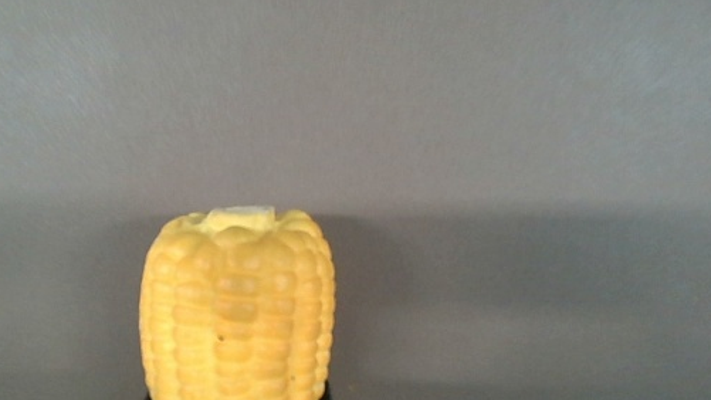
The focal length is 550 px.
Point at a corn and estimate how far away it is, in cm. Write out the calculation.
Pixel: (237, 284)
Endpoints: (146, 378), (325, 378)
Apparent span = 325 − 146 = 179 px
Real span ≈ 4.4 cm
Distance = focal length × real span / apparent span = 550 × 4.4 / 179 = 13.5 cm
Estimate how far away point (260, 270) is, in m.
0.127
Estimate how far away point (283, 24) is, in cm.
16.4
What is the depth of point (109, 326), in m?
0.177
